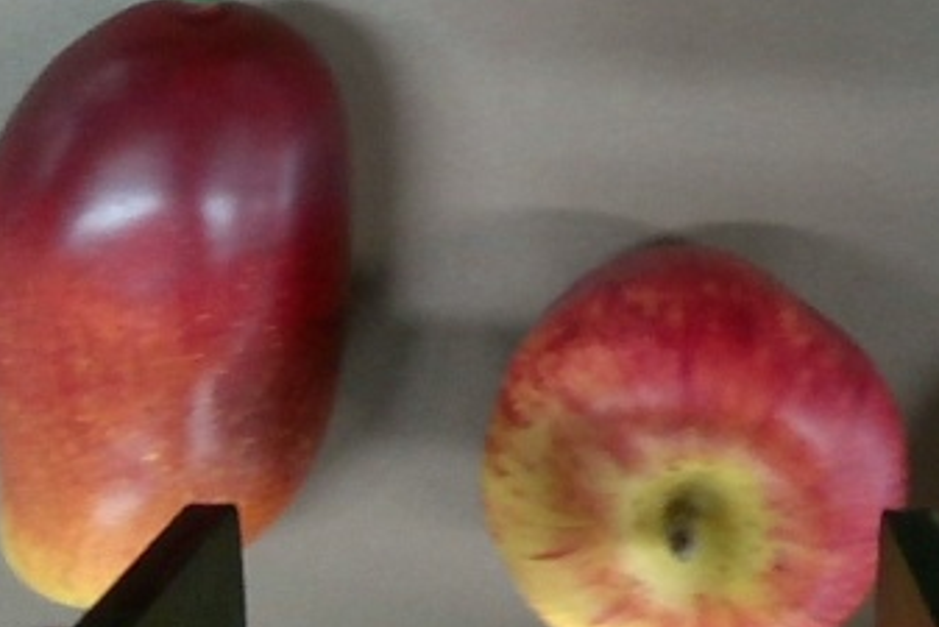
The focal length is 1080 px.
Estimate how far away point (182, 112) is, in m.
0.177
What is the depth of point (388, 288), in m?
0.234
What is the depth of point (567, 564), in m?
0.175
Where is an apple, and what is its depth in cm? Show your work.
Position in the image: (695, 461)
Edge pixels: (521, 342), (856, 606)
Apparent size = sqrt((856 - 521)**2 + (606 - 342)**2) = 427 px
True size ~ 7.2 cm
Depth = focal length * true size / apparent size = 1080 * 7.2 / 427 = 18.2 cm
